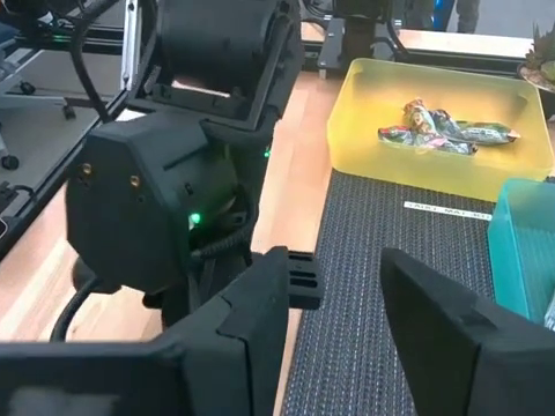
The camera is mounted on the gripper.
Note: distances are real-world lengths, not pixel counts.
**Question:** Measure the straight-line distance from the spot at pixel (510, 394) to the spot at pixel (220, 252).
**Answer:** around 0.160 m

**Question:** Measure the straight-line distance from the spot at pixel (119, 208) to the spot at pixel (246, 165).
**Answer:** around 0.072 m

**Question:** Measure the straight-line distance from the spot at pixel (478, 289) to the spot at pixel (328, 171).
**Answer:** around 0.224 m

**Question:** How far does the spot at pixel (220, 252) lie from the point of view of this shot?
**Answer:** around 0.197 m

**Question:** Give me the range from the camera to the spot at pixel (328, 171).
**Answer:** around 0.485 m

**Question:** Which is the closer of the two, the spot at pixel (516, 86) or the spot at pixel (246, 165)?
**Answer:** the spot at pixel (246, 165)

